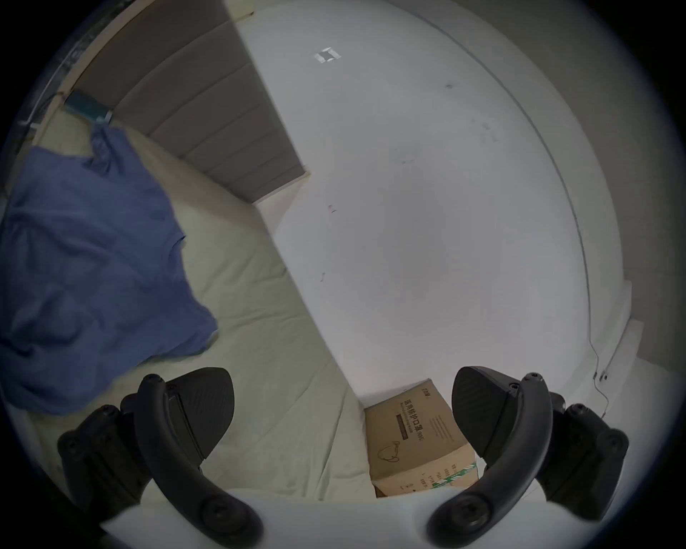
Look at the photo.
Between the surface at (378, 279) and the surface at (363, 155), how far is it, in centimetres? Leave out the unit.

76.6

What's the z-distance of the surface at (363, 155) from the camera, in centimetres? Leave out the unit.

111.0

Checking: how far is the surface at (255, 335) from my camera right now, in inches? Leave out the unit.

20.2

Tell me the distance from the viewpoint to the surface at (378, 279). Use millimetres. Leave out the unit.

1141

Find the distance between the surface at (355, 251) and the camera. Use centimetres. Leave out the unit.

113.6

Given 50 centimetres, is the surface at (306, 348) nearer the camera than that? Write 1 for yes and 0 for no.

0

